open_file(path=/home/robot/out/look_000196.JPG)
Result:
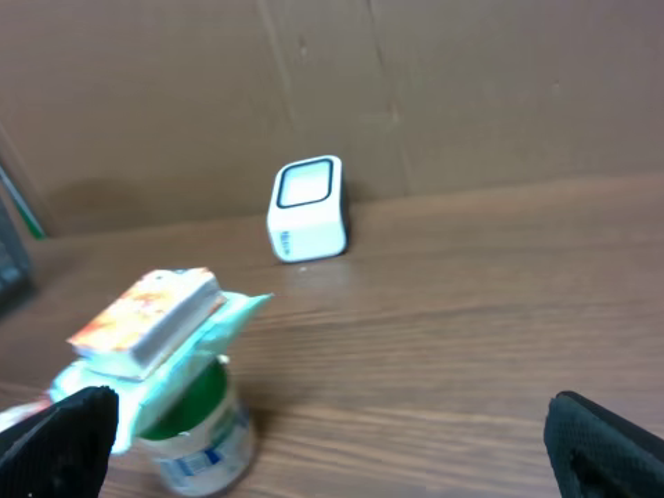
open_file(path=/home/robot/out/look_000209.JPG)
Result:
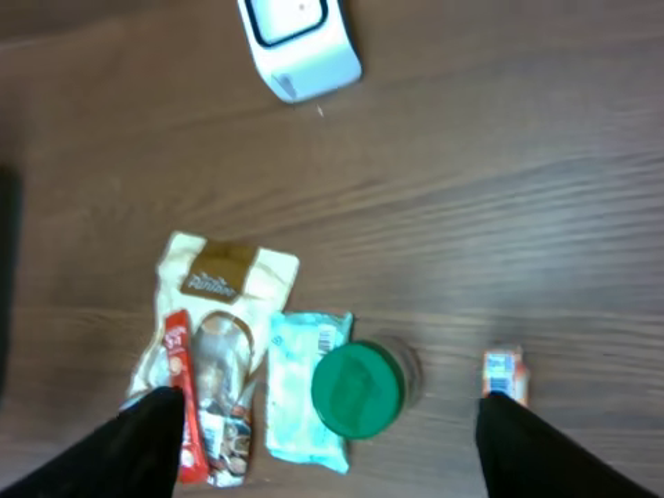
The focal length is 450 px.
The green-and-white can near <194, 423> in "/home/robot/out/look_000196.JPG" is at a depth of 26.6 centimetres.
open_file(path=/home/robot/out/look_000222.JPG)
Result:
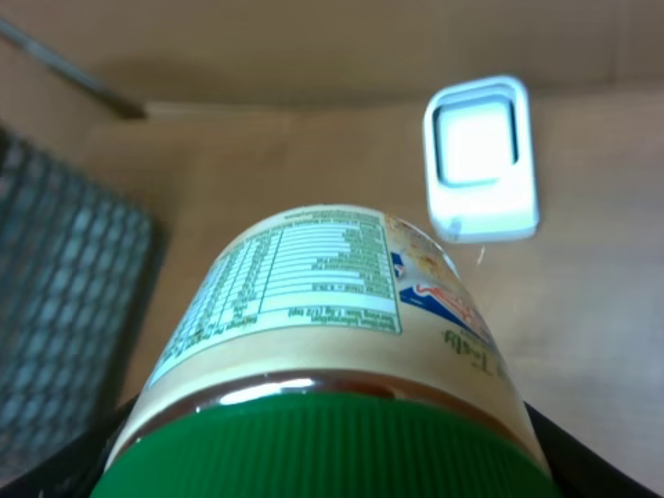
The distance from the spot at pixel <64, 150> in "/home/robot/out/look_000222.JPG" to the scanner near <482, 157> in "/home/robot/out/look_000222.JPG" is 82.0 centimetres.
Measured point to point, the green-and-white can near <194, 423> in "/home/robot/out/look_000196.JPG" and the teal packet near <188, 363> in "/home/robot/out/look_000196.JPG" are 3.9 centimetres apart.
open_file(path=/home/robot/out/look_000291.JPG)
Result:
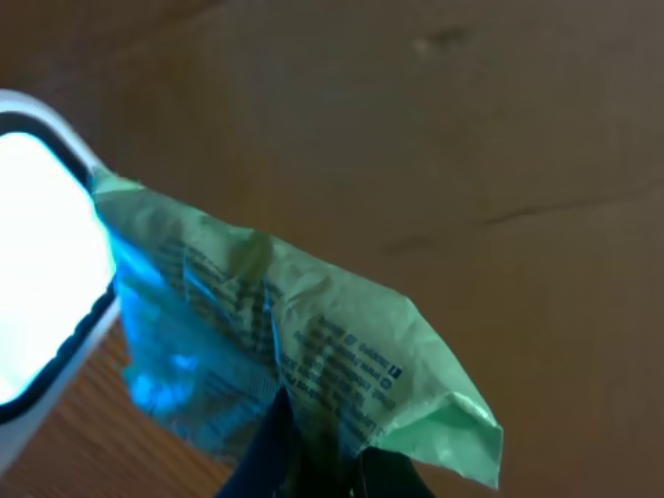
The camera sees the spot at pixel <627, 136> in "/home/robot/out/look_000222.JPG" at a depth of 40.5 centimetres.
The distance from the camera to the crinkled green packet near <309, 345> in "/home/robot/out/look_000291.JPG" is 7.4 centimetres.
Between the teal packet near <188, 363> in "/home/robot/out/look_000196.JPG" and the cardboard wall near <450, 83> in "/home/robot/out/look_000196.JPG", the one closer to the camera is the teal packet.
